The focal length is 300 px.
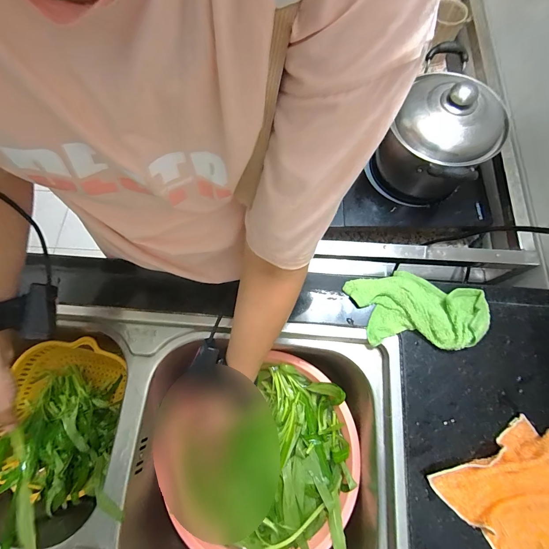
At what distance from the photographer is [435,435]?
1.276 ft

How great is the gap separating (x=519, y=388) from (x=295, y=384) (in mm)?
318

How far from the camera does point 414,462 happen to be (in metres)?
0.382

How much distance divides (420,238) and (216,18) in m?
0.582

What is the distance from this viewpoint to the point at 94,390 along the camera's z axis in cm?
59.5

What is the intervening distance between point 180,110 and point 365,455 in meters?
0.506

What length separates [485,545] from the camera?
1.141ft

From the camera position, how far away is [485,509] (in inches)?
13.95

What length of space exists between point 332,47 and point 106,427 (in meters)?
0.646

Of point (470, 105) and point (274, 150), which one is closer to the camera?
point (274, 150)

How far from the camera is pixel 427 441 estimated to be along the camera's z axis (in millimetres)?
387

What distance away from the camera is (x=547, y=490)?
361mm

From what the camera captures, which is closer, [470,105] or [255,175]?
[255,175]

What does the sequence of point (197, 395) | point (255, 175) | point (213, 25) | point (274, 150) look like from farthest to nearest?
point (197, 395)
point (255, 175)
point (274, 150)
point (213, 25)

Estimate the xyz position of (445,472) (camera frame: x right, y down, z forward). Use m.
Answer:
(0.209, 0.244, 0.366)

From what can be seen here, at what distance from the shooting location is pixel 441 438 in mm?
387

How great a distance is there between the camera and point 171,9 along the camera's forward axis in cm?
14.1

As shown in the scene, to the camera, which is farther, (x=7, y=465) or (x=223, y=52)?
(x=7, y=465)

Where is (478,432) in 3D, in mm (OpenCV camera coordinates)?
(266, 206, 390)

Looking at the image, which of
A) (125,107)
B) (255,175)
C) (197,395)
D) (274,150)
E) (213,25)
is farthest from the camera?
(197,395)

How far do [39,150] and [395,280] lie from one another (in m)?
0.428

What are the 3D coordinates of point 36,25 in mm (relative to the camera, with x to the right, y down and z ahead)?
(-113, -119, 142)

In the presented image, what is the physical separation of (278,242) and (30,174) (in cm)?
19.8
